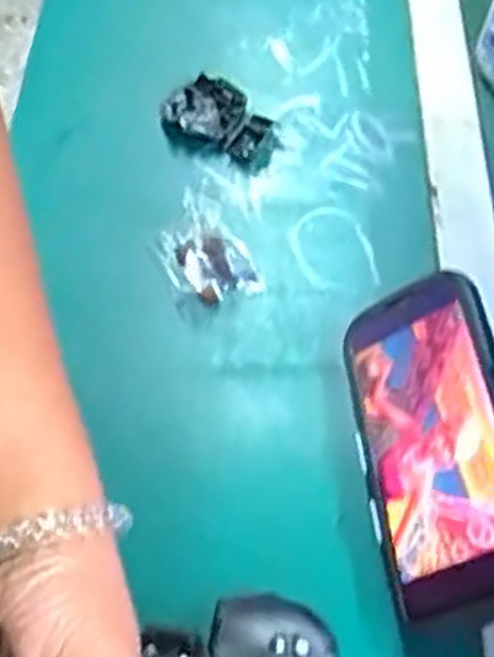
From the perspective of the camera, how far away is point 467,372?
1.496 feet

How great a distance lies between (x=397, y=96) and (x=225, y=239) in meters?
0.178

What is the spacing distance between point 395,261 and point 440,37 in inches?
12.09

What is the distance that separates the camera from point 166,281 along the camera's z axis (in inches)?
22.64

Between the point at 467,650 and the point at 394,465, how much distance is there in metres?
0.095

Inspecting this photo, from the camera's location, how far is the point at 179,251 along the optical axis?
58.0cm

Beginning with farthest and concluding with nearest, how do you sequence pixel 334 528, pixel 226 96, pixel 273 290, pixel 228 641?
pixel 226 96
pixel 273 290
pixel 334 528
pixel 228 641

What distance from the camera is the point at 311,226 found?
0.580 metres

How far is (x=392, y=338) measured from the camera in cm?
48.9

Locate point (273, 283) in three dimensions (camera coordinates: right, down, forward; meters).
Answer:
(0.017, -0.029, 0.567)

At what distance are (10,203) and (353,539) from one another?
0.903 ft

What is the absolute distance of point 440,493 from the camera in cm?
43.7

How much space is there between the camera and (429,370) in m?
0.470

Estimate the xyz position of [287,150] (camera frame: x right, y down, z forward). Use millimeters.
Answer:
(29, -125, 623)

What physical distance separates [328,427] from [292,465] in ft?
0.095

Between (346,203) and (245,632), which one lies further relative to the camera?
(346,203)

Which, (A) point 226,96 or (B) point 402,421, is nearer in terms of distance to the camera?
(B) point 402,421

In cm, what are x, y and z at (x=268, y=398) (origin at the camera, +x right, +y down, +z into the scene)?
(1.3, 3.9, 52.3)

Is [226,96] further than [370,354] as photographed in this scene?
Yes

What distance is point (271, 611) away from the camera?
0.450m

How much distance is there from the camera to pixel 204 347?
0.550 meters

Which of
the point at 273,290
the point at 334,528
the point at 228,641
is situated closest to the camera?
the point at 228,641

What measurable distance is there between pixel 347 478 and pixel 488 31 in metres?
0.342
